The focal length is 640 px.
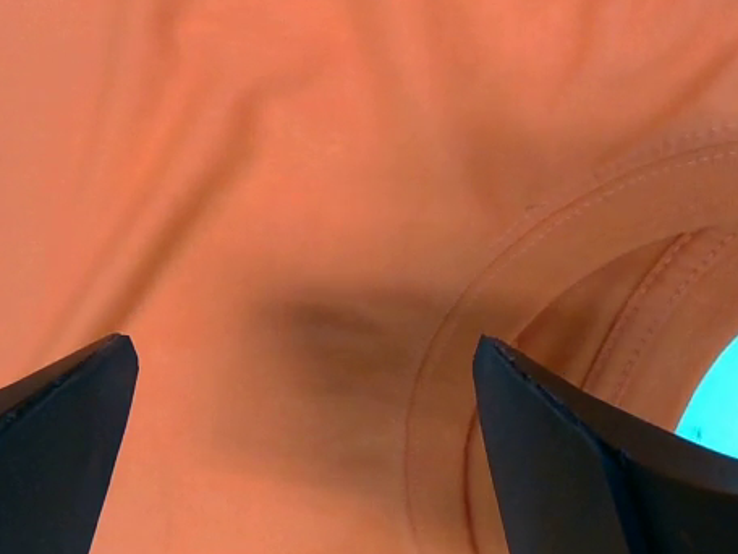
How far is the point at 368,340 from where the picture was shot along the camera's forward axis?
21.2cm

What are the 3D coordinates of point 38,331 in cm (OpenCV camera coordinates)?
(-13.0, 2.1, 24.0)

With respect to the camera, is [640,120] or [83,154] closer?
[640,120]

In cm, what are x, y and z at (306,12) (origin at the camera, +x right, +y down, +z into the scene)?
(-1.9, -8.0, 19.2)

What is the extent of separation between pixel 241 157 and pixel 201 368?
7.8 cm

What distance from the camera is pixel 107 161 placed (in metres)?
0.217

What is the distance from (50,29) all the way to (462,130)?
144mm

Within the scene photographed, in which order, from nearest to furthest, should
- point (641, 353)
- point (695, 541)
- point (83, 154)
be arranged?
point (695, 541)
point (641, 353)
point (83, 154)

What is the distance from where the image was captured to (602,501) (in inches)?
3.28

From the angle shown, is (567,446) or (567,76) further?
(567,76)

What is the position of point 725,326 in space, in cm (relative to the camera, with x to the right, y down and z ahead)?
(10.2, 1.4, 18.7)

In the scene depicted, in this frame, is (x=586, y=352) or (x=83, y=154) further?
(x=83, y=154)

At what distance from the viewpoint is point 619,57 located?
177 mm

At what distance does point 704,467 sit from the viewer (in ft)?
0.255

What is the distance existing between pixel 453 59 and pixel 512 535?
129mm

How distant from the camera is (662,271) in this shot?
0.614 feet

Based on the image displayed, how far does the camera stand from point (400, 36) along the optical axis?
0.188 m

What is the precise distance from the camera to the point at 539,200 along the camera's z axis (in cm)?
19.0

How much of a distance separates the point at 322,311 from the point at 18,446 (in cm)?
12.8

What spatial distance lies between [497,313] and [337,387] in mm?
60

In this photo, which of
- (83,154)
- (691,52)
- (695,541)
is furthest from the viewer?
(83,154)

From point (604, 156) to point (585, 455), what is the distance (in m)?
0.117

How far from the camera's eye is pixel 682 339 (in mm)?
190
